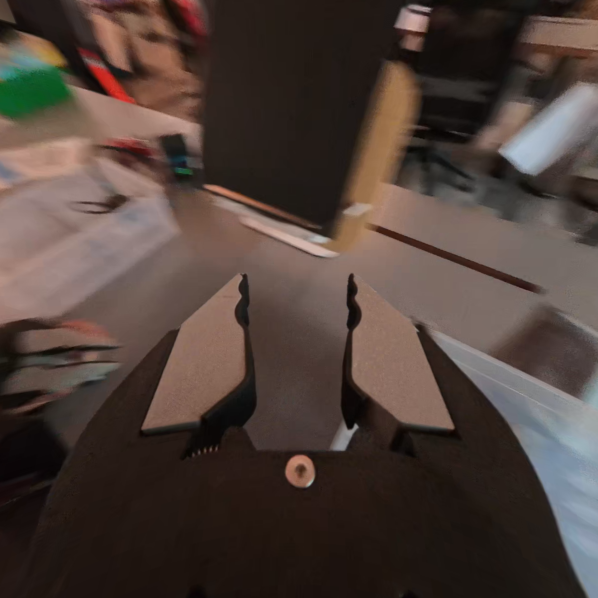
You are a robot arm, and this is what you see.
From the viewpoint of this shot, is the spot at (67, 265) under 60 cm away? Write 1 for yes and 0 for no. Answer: 1
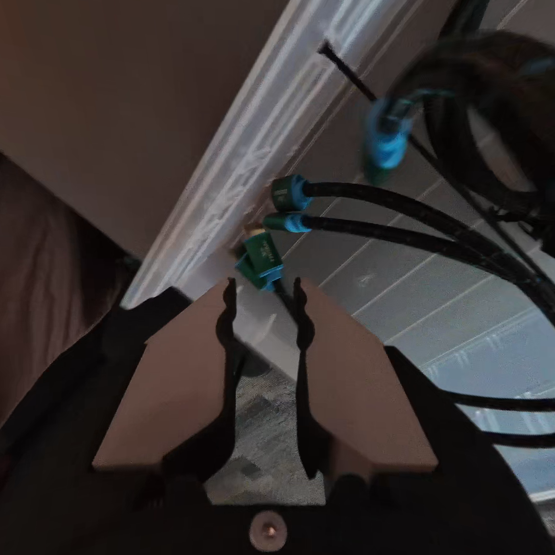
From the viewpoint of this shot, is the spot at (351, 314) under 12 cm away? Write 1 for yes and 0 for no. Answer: 0
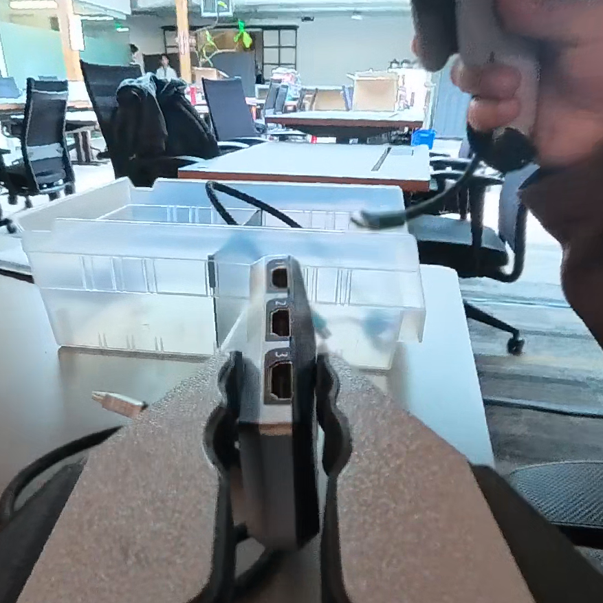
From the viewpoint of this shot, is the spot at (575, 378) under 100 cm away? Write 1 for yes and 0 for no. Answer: 0
